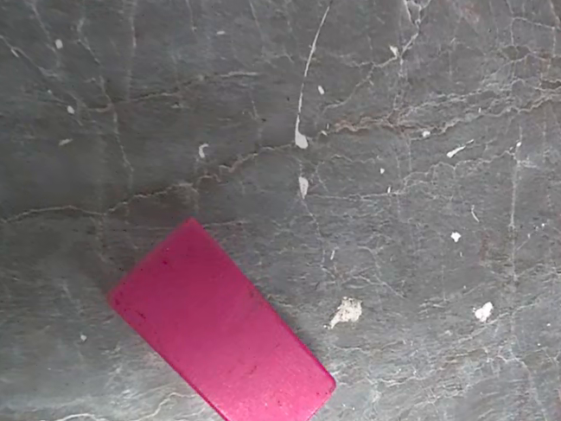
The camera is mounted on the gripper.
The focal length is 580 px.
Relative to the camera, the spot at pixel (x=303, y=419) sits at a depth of 15.7 cm.
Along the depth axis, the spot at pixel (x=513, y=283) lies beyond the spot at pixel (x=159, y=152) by 3.1 cm.
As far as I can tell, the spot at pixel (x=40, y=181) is 15.5 cm from the camera.
